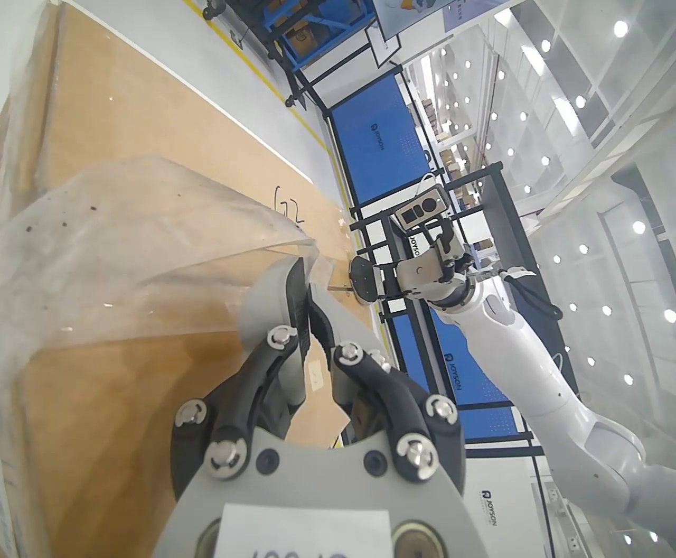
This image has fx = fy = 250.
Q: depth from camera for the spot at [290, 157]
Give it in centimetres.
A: 220.6 centimetres.
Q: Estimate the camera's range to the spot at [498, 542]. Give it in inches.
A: 90.6 inches.
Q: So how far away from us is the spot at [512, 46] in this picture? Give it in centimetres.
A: 311.9 centimetres.
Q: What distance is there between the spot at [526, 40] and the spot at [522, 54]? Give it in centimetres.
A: 17.6 centimetres.
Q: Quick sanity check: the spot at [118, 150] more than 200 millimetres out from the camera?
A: No.
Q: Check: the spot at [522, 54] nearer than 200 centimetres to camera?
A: No.
